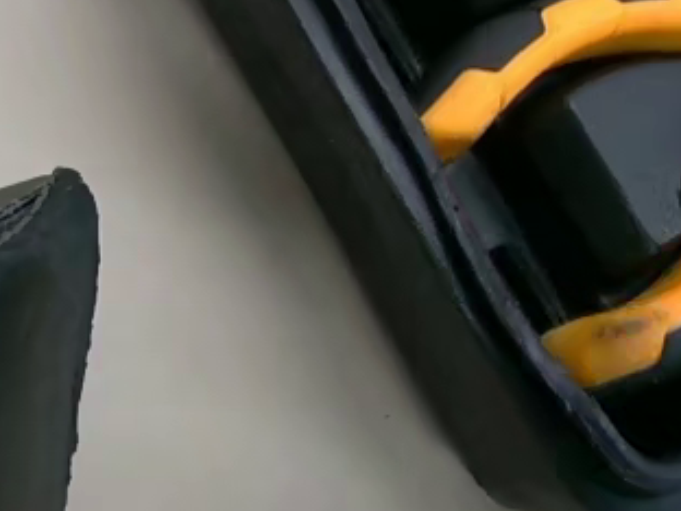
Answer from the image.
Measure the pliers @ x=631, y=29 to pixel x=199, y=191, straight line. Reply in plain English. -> The direct distance between the pliers @ x=631, y=29 and pixel x=199, y=191 works out to 6.5 centimetres.
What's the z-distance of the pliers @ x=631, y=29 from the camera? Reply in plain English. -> Looking through the camera, the pliers @ x=631, y=29 are about 12.0 centimetres away.
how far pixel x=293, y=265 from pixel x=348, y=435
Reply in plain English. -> The distance separating pixel x=293, y=265 and pixel x=348, y=435 is roughly 2.3 centimetres.
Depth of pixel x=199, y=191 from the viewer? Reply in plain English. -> From where the picture was taken, pixel x=199, y=191 is about 11.3 centimetres away.
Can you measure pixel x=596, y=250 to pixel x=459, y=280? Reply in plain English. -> In the real scene, pixel x=596, y=250 and pixel x=459, y=280 are separated by 2.8 centimetres, point to point.
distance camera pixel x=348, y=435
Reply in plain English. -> From where the picture was taken, pixel x=348, y=435 is about 11.6 centimetres away.
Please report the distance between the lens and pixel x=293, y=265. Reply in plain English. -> As far as I can tell, pixel x=293, y=265 is 11.7 centimetres from the camera.
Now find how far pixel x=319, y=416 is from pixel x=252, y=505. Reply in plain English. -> From pixel x=252, y=505 to pixel x=319, y=416 it is 1.4 centimetres.
